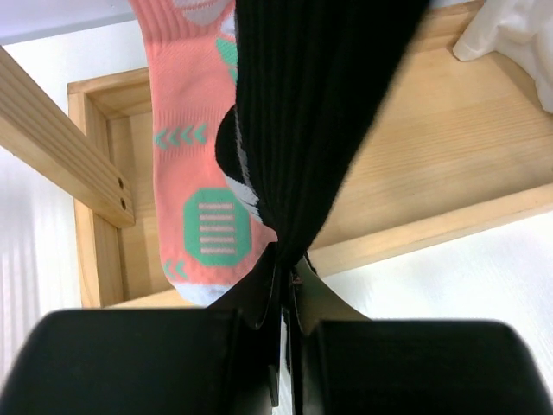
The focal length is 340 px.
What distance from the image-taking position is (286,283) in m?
0.105

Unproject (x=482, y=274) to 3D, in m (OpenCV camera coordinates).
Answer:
(0.187, 0.062, 0.311)

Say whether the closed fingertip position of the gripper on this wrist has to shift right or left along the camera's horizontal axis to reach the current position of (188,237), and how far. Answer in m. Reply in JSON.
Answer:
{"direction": "left", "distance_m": 0.059}

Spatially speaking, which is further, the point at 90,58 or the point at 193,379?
the point at 90,58

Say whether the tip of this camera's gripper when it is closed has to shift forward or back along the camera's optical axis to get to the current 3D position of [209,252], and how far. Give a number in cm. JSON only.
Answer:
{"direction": "forward", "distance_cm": 6.0}

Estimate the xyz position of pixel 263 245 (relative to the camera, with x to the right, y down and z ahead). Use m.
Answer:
(-0.011, 0.024, 0.212)

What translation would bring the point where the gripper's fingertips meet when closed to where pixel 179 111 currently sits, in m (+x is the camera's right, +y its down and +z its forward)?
(-0.073, -0.088, 0.089)

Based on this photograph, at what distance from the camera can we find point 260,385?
0.063 metres

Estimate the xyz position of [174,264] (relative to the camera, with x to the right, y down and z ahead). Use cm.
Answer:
(-6.7, 3.5, 21.2)

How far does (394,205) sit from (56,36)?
450 millimetres

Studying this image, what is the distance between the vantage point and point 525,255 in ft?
1.043

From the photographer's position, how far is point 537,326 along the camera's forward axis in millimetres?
295

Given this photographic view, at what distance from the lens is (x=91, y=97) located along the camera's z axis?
325mm

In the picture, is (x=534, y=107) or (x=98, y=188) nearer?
(x=98, y=188)

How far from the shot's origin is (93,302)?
9.86 inches

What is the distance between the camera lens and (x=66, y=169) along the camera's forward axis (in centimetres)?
21.7

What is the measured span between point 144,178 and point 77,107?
0.087 metres

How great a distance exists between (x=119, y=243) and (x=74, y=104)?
137mm

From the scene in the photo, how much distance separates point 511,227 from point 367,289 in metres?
0.160

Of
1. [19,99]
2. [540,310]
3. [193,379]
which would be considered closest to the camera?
[193,379]

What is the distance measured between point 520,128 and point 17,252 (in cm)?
53.0

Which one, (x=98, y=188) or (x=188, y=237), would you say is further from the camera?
(x=98, y=188)

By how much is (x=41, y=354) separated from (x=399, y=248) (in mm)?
278

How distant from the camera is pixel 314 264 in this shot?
264 millimetres

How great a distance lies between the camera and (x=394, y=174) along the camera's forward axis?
0.344 meters

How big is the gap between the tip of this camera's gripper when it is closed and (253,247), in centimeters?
6.5

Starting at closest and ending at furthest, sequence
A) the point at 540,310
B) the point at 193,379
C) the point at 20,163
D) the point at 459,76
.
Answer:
the point at 193,379
the point at 540,310
the point at 20,163
the point at 459,76
